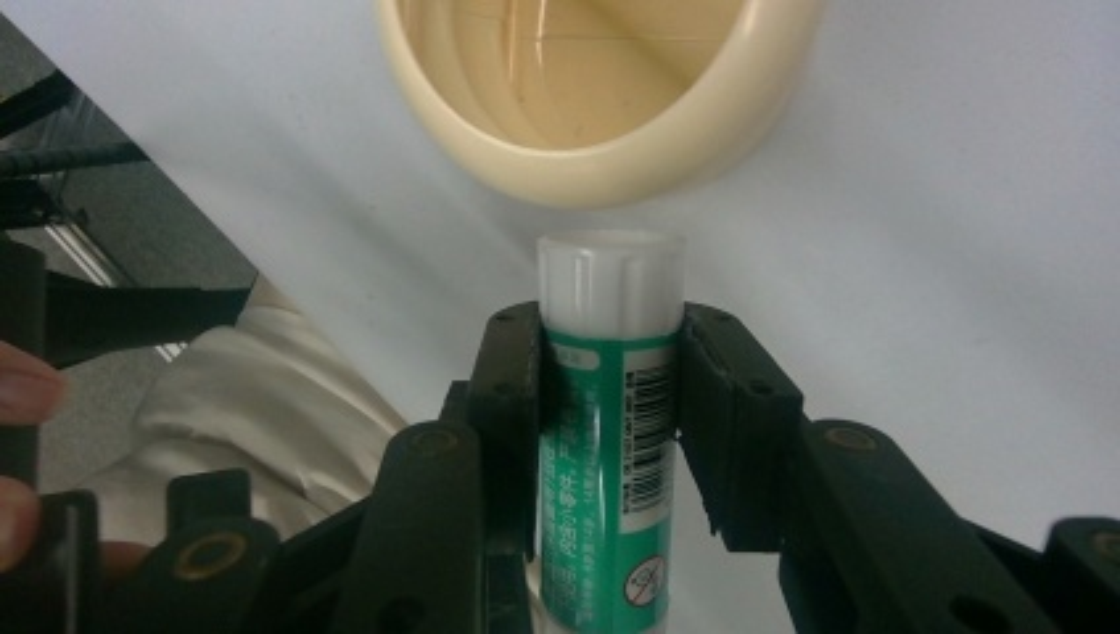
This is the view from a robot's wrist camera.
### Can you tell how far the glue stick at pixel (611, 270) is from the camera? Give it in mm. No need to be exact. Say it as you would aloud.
Eighty-six millimetres.

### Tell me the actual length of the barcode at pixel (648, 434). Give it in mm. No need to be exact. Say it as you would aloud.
Twenty-one millimetres.

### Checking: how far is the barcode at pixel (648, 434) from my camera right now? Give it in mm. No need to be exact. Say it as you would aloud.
Eighty-eight millimetres.

